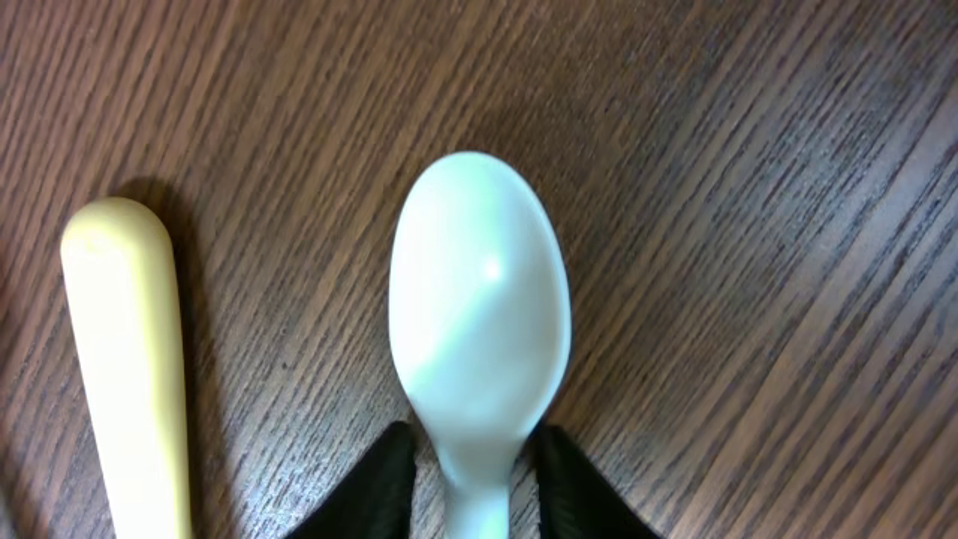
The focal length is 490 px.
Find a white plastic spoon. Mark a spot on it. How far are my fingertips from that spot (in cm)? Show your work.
Where the fingertips would meet: at (473, 446), depth ~ 9.5 cm
White plastic spoon: at (481, 312), depth ~ 8.7 cm
Forward = object depth - fingertip depth = 8.7 - 9.5 = -0.8 cm
Right of the fingertips ~ 0.1 cm
Down from the fingertips ~ -2.7 cm
Distance = sqrt(forward**2 + right**2 + down**2) = sqrt((-0.8)**2 + 0.1**2 + (-2.7)**2) = 2.8 cm
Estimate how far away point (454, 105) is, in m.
0.095
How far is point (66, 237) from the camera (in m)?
0.094
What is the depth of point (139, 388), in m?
0.097
